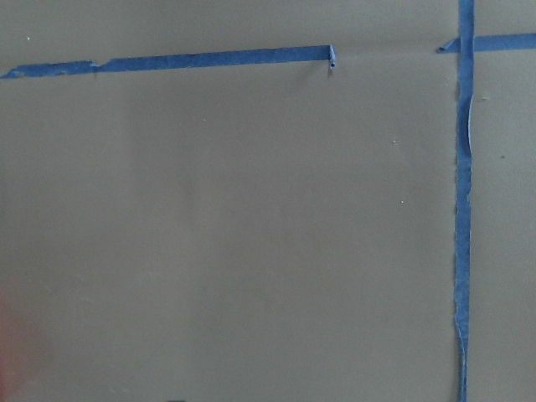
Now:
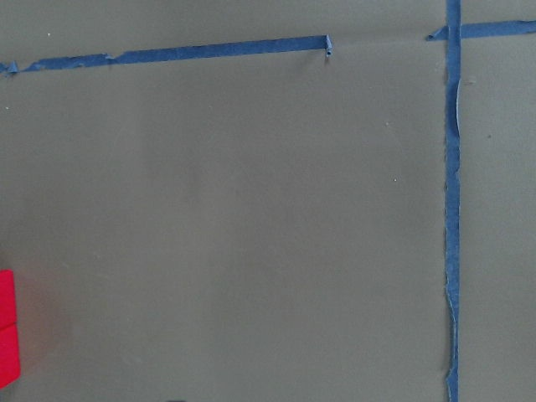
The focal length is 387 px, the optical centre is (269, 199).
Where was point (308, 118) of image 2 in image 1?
[310, 134]
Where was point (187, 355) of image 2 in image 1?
[177, 385]
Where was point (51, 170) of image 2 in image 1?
[31, 185]
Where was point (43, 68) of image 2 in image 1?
[22, 75]
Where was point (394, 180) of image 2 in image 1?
[401, 202]
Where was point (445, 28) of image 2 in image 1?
[458, 40]
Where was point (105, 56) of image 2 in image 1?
[90, 63]
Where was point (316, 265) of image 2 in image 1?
[316, 292]
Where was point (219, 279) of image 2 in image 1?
[213, 305]
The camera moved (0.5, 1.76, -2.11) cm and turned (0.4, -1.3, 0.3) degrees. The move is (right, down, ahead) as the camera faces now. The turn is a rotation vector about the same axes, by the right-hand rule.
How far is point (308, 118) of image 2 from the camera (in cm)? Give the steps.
In image 1: (310, 134)
Lens distortion: small
Without the rotation = (310, 134) rotated by (-0.4, 1.3, -0.3) degrees = (319, 136)
Parallax in y = 136 - 118 = 18 px
Pixels from centre = 136 - 199 = -63 px
Depth = (focal length * move down - pixels from centre * move ahead) / parallax = (387 * 1.76 - (-63) * (-2.11)) / 18 = (681.12 - 132.93) / 18 = 548.19 / 18 = 30.5 cm
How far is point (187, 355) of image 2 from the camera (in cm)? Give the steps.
In image 1: (177, 385)
Lens distortion: small
Without the rotation = (177, 385) rotated by (-0.4, 1.3, -0.3) degrees = (187, 388)
Parallax in y = 388 - 355 = 33 px
Pixels from centre = 388 - 199 = 189 px
Depth = (focal length * move down - pixels from centre * move ahead) / parallax = (387 * 1.76 - 189 * (-2.11)) / 33 = (681.12 - (-398.79)) / 33 = 1079.91 / 33 = 32.7 cm
